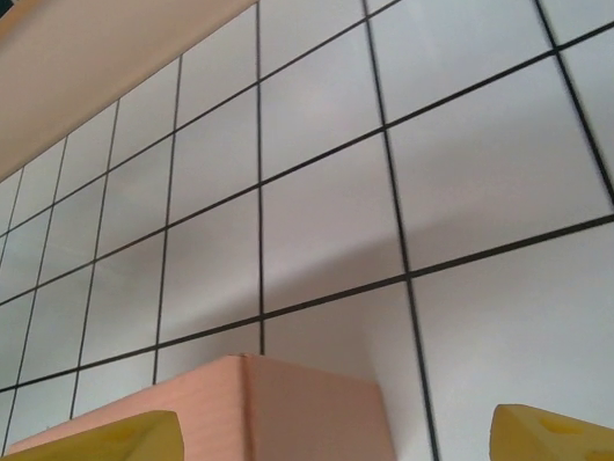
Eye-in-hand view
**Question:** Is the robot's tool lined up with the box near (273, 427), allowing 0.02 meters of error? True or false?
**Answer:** false

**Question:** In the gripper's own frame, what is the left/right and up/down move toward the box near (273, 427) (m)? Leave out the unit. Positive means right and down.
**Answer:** (-0.019, 0.043)

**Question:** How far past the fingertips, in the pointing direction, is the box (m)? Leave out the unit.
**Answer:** 0.043

